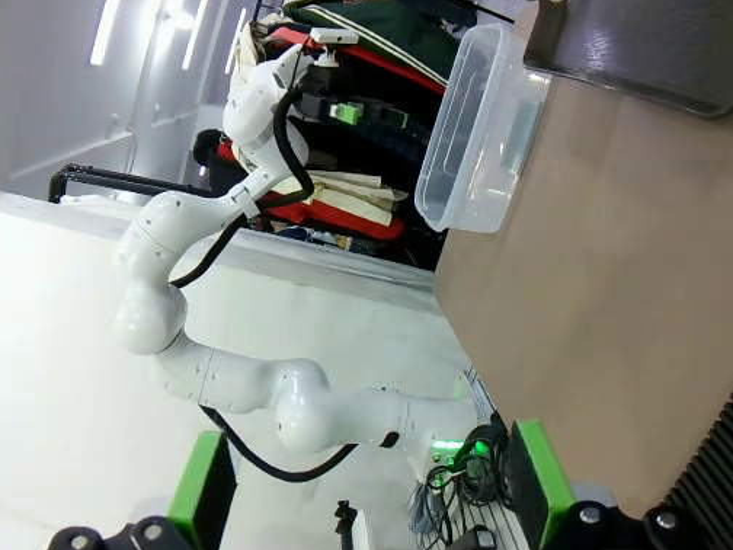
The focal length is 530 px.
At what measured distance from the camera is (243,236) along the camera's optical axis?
7.637 feet

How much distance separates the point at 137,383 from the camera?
6.786 feet

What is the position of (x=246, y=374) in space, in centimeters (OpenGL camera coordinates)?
(-21.7, -18.0, -92.1)

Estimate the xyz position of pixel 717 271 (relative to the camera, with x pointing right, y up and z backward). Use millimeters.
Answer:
(278, 5, -351)

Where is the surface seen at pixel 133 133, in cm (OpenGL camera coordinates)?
(-193.5, 118.9, -396.6)

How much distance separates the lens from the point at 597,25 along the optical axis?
565 millimetres

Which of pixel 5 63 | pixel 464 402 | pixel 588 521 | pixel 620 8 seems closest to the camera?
pixel 588 521

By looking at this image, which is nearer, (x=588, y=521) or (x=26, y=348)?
(x=588, y=521)

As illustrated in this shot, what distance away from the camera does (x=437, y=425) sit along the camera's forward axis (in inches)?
38.31

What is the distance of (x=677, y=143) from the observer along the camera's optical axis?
1.403 feet

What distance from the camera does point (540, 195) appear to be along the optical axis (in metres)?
0.695

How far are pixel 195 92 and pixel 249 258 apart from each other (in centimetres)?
456.7

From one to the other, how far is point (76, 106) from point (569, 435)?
324.0cm

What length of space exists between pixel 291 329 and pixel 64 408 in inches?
45.86

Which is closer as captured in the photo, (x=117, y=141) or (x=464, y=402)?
(x=464, y=402)

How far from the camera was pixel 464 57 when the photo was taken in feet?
2.728

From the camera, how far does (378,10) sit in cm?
171.9

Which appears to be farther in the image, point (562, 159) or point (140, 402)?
point (140, 402)

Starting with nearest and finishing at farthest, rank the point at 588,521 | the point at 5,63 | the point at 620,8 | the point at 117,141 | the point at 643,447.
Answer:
the point at 588,521, the point at 643,447, the point at 620,8, the point at 5,63, the point at 117,141

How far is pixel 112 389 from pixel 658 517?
91.99 inches

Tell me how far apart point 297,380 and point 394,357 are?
1.186 m

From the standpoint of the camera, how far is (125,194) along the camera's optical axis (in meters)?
2.399

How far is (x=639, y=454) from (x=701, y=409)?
0.257ft
